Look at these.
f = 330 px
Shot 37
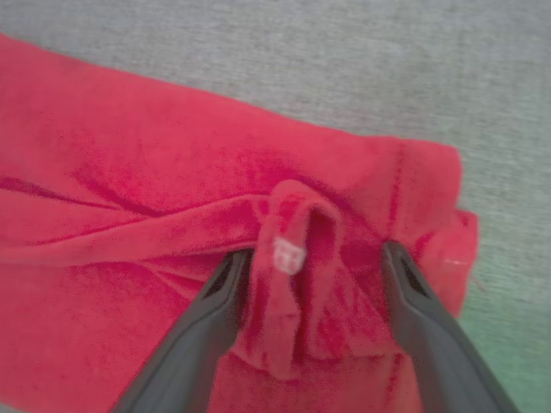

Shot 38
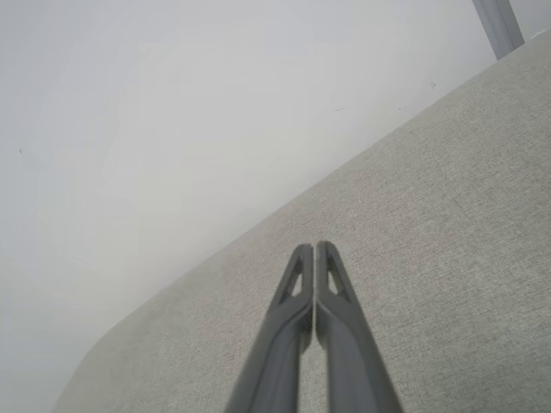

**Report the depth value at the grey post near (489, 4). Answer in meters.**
About 0.455 m

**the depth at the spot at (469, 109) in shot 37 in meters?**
About 0.108 m

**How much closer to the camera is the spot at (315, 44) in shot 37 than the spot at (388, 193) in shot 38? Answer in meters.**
0.182 m

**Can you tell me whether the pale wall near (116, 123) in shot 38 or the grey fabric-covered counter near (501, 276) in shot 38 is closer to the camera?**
The grey fabric-covered counter

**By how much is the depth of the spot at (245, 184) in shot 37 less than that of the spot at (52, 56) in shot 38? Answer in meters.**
0.352 m

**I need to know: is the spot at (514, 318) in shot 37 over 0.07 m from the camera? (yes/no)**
Yes

